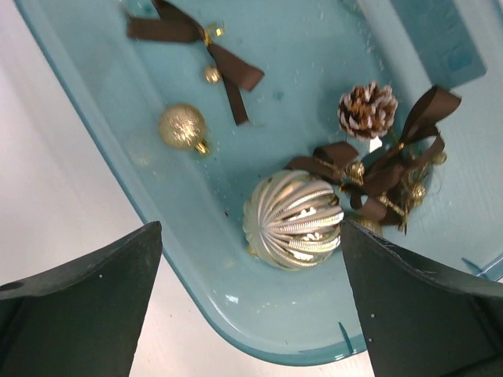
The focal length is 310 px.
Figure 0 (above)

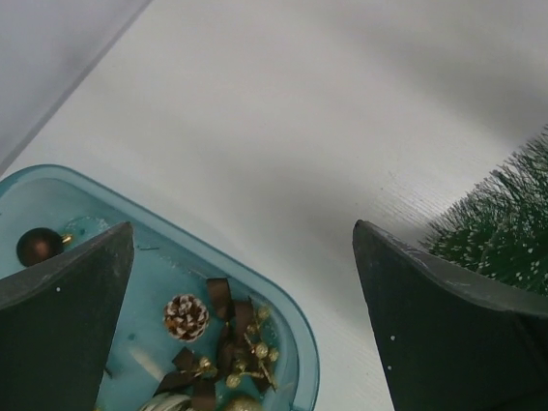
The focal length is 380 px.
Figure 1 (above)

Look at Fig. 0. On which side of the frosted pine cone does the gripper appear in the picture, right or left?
left
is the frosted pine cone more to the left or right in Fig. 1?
left
